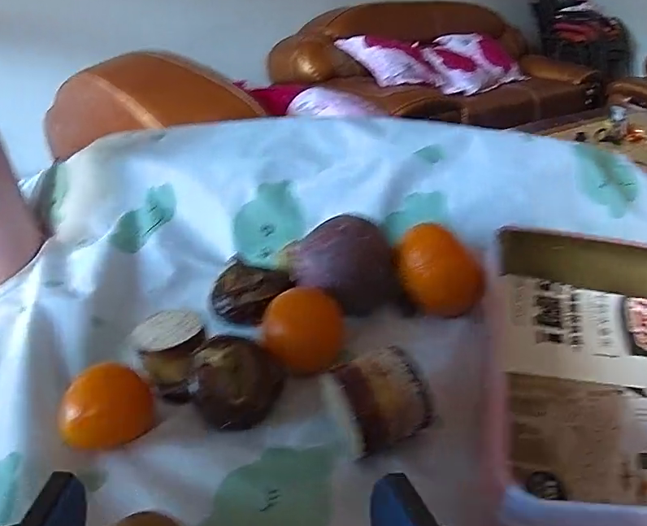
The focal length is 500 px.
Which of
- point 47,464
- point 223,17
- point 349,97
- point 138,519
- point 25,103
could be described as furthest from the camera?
point 223,17

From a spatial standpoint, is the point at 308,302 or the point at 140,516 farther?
the point at 308,302

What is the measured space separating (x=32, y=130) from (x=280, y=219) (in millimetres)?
2189

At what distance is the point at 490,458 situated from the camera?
0.408ft

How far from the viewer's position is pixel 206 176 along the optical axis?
1.073 feet

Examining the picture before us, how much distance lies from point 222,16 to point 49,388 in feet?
8.39

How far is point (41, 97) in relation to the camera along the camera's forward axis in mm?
1948

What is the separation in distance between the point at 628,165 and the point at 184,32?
2.43 meters

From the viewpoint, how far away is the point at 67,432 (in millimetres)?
173

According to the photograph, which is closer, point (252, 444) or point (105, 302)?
point (252, 444)

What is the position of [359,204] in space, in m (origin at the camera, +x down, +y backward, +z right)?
(-0.035, -0.296, 0.022)

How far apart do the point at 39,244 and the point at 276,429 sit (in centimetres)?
29.4

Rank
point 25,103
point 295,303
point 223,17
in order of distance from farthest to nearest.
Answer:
point 223,17 → point 25,103 → point 295,303

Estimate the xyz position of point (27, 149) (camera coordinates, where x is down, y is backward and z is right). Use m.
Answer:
(-0.582, -1.992, -1.331)

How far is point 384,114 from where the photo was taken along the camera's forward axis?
1.45m

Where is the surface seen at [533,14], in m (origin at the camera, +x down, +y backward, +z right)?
(-2.187, -3.679, 1.889)

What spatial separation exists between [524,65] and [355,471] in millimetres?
3524

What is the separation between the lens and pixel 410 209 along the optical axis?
288mm

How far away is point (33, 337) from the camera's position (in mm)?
232

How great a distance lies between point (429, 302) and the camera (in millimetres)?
235

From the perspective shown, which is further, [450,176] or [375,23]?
[375,23]

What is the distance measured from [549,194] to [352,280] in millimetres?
131

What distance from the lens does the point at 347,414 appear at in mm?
165
